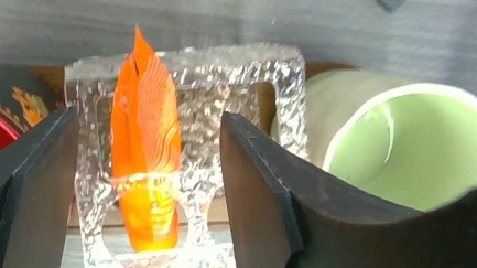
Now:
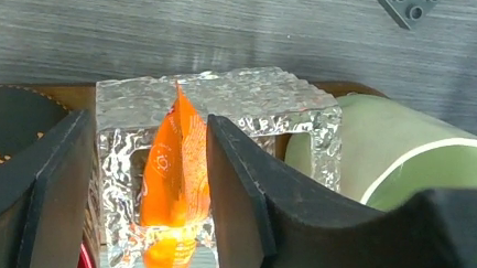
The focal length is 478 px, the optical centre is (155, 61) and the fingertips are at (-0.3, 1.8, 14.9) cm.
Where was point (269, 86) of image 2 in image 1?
[244, 53]
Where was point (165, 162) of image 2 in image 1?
[127, 103]
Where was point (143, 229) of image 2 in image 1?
[114, 180]
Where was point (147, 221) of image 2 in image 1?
[116, 170]
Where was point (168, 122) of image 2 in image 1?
[128, 64]
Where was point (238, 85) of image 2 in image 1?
[216, 57]
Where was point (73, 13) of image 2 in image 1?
[63, 3]
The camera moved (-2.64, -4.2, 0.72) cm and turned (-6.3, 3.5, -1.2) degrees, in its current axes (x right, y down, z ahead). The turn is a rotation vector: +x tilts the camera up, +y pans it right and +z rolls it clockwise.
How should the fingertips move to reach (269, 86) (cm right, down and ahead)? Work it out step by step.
Match in image 1: (244, 53)
Lens distortion: small
Corrected for the turn = (244, 53) rotated by (6.3, -3.5, 1.2) degrees = (215, 2)
Disparity in y = 2 - 86 = -84 px
Pixels from centre = 2 - 61 = -59 px
Depth = (focal length * move down - pixels from centre * move ahead) / disparity = (478 * (-4.2) - (-59) * 0.72) / (-84) = (-2007.6 - (-42.48)) / (-84) = -1965.12 / (-84) = 23.4 cm
Right of the camera = (x - centre x) * depth / focal length = (269 - 155) * 23.4 / 478 = 5.6 cm
Down from the camera = (y - centre y) * depth / focal length = (86 - 61) * 23.4 / 478 = 1.2 cm
From the fingertips = (right, down, depth) - fingertips = (5.6, 1.2, 23.4) - (-0.3, 1.8, 14.9) = (5.9, -0.6, 8.5) cm
If I closed now, would that point be between the fingertips? no
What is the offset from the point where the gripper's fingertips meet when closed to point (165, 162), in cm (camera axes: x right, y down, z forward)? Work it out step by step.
Match in image 1: (127, 103)
Lens distortion: small
Corrected for the turn = (127, 103) rotated by (6.3, -3.5, 1.2) degrees = (97, 50)
Disparity in y = 50 - 162 = -112 px
Pixels from centre = 50 - 61 = -11 px
Depth = (focal length * move down - pixels from centre * move ahead) / disparity = (478 * (-4.2) - (-11) * 0.72) / (-112) = (-2007.6 - (-7.92)) / (-112) = -1999.68 / (-112) = 17.9 cm
Right of the camera = (x - centre x) * depth / focal length = (165 - 155) * 17.9 / 478 = 0.4 cm
Down from the camera = (y - centre y) * depth / focal length = (162 - 61) * 17.9 / 478 = 3.8 cm
From the fingertips = (right, down, depth) - fingertips = (0.4, 3.8, 17.9) - (-0.3, 1.8, 14.9) = (0.7, 2.0, 3.0) cm
If I closed now, would that point be between the fingertips? no
